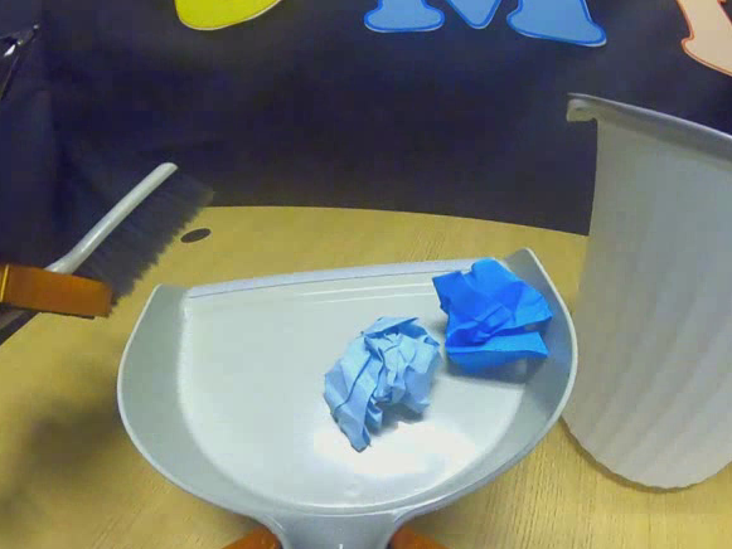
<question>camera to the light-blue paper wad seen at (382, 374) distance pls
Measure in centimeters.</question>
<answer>15.8 centimeters.</answer>
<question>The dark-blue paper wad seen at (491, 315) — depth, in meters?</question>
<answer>0.159 meters.</answer>
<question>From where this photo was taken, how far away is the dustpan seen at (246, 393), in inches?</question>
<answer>6.7 inches.</answer>
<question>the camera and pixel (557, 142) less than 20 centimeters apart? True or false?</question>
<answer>False.</answer>
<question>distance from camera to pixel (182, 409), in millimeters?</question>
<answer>164 millimeters.</answer>
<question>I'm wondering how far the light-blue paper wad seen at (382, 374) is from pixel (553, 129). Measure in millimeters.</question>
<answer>475 millimeters.</answer>
